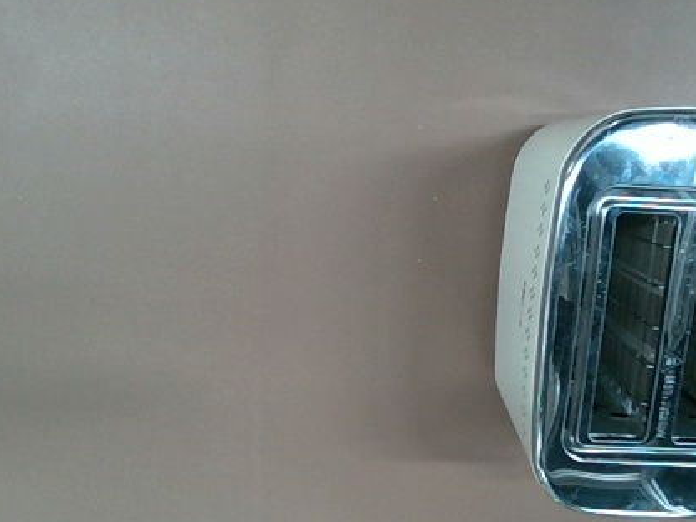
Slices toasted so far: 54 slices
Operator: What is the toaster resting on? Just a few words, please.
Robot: a plain brownish surface
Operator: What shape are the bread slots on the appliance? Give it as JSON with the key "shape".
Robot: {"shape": "rectangular"}
Operator: Which of the point at (x=184, y=153) and the point at (x=522, y=183) is at the greater distance from the camera? Reply in plain English.
Robot: Farther: the point at (x=184, y=153)
Operator: Checking: how far is the point at (x=109, y=87) from my camera right now? Reply in plain English.
Robot: Estimated at 53.9cm.
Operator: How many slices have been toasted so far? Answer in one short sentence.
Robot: So far, 54 slices have been toasted.
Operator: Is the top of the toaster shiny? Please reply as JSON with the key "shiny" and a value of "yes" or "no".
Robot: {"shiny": "yes"}
Operator: What's nearer the camera in this picture, the point at (x=427, y=54) or the cream toaster at (x=670, y=328)? Reply in plain English.
Robot: The cream toaster at (x=670, y=328) sits closer.
